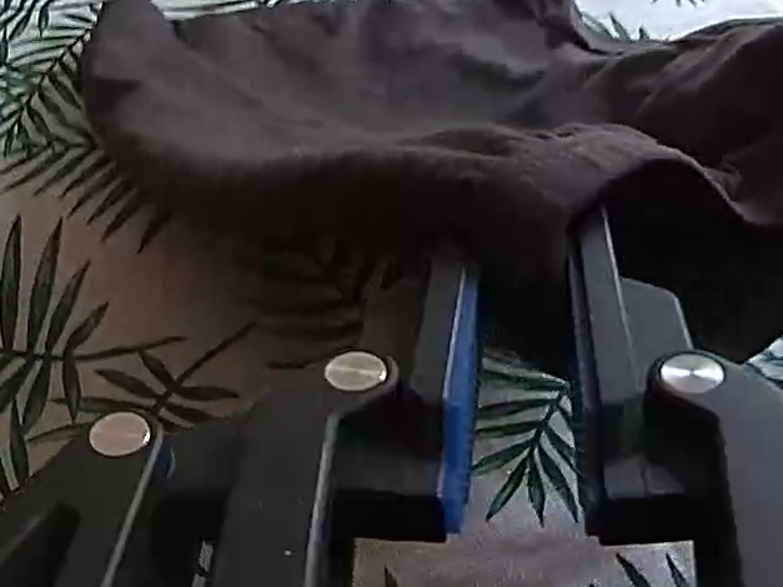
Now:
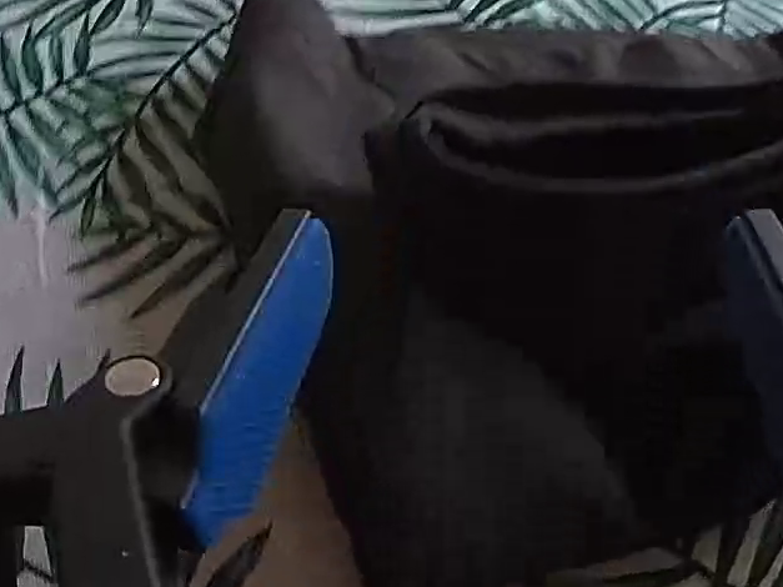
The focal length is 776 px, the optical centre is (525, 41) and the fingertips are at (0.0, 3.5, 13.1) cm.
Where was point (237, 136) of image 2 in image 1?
[98, 84]
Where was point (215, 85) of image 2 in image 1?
[83, 57]
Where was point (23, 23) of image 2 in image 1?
out of view
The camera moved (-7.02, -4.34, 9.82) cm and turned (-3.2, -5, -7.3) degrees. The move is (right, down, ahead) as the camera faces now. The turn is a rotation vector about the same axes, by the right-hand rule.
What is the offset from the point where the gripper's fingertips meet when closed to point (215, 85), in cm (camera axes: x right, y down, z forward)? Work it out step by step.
Match in image 1: (83, 57)
Lens distortion: too large to triangulate
Depth: about 19.6 cm
Right of the camera: about -8.3 cm
Down from the camera: about 1.2 cm
From the fingertips = (right, down, depth) - fingertips = (-8.3, 1.2, 19.6) - (0.0, 3.5, 13.1) = (-8.3, -2.3, 6.5) cm
Would the fingertips close on that exact spot? no
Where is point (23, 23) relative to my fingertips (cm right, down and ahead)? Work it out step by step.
Match in image 1: out of view, so can't triangulate
Depth: about 21.4 cm
Right of the camera: about -16.4 cm
Down from the camera: about -0.6 cm
From the fingertips = (right, down, depth) - fingertips = (-16.4, -0.6, 21.4) - (0.0, 3.5, 13.1) = (-16.4, -4.1, 8.3) cm
Would the fingertips close on that exact spot? no
